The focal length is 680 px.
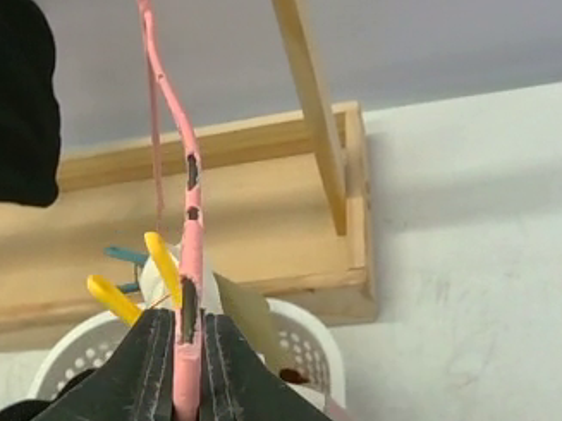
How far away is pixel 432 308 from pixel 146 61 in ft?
1.45

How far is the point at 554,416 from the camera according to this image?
19.28 inches

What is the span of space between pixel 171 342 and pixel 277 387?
0.105ft

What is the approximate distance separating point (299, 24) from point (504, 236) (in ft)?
0.86

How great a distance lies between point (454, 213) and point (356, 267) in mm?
134

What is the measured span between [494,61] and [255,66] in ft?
0.85

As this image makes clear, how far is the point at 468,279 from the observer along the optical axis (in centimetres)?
58.6

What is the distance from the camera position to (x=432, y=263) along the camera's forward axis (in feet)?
1.98

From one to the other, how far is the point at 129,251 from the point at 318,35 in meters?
0.32

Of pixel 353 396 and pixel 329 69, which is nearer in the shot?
pixel 353 396

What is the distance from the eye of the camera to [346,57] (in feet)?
2.56

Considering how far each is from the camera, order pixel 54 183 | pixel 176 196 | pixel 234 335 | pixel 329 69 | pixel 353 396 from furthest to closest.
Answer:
1. pixel 329 69
2. pixel 176 196
3. pixel 54 183
4. pixel 353 396
5. pixel 234 335

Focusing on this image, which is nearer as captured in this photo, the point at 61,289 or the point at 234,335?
the point at 234,335

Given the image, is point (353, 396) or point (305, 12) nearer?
point (305, 12)

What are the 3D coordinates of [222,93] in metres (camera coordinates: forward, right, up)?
(0.822, -0.072, 0.141)

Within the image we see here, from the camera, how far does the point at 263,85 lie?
81.1 cm

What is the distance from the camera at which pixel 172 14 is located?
2.459ft

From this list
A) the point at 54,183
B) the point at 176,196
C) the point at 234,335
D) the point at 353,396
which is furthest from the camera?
the point at 176,196

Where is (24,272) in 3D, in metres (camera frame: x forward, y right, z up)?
(0.710, -0.279, -0.067)

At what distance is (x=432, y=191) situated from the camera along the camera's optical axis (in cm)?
66.4

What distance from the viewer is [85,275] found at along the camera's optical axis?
0.69m

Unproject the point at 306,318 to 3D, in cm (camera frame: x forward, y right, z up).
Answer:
(48.8, 1.8, -7.7)

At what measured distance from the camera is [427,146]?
2.320 ft
